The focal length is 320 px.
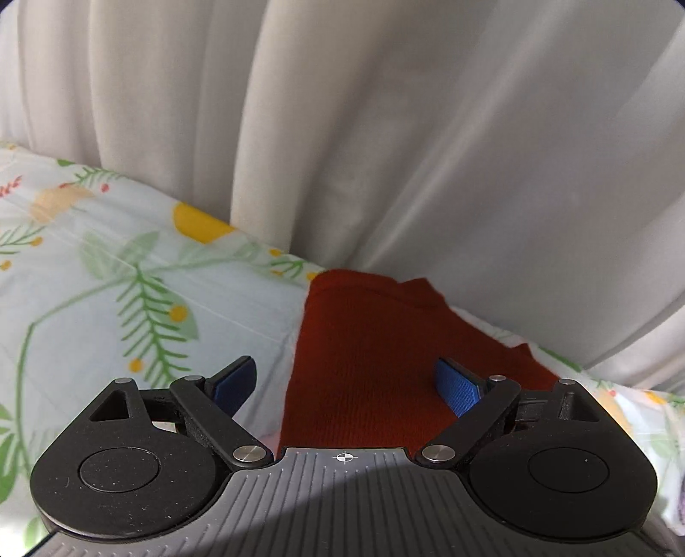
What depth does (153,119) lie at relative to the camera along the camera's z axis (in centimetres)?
23.4

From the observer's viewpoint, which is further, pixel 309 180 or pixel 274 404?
pixel 309 180

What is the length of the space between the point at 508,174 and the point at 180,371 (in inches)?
10.92

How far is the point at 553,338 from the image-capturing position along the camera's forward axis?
33.1cm

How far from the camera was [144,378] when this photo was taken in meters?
0.168

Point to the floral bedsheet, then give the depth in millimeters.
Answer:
(129,274), 207 millimeters

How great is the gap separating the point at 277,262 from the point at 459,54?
0.216m

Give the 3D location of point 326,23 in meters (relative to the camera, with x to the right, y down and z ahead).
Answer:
(-0.011, -0.160, 0.148)

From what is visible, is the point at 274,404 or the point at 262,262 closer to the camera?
the point at 274,404

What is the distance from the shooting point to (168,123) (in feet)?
0.776

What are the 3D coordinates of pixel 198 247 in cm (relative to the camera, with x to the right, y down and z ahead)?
(-11.8, -3.1, 24.2)

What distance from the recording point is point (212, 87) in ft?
0.693

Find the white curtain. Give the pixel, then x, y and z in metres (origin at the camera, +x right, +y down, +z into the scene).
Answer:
[385,150], at (0.033, -0.109, 0.242)

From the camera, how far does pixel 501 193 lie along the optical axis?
23.8cm

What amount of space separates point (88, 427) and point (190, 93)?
0.264 metres

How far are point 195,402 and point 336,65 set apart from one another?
0.677ft

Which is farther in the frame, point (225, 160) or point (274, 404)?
point (225, 160)

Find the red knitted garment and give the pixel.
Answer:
(377,364)

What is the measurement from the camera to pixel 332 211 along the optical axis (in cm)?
29.4

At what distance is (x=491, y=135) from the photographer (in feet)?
0.678
